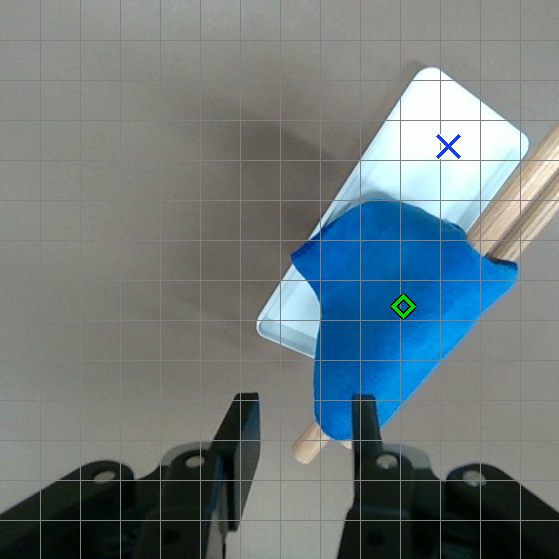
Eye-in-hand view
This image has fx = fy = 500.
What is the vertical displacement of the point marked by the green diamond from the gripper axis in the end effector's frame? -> I'd say 2.4 centimetres up.
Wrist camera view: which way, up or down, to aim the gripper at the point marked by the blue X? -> Should be up.
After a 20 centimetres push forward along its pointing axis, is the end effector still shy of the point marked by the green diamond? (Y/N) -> N
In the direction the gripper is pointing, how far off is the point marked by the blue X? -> Still 21.8 centimetres.
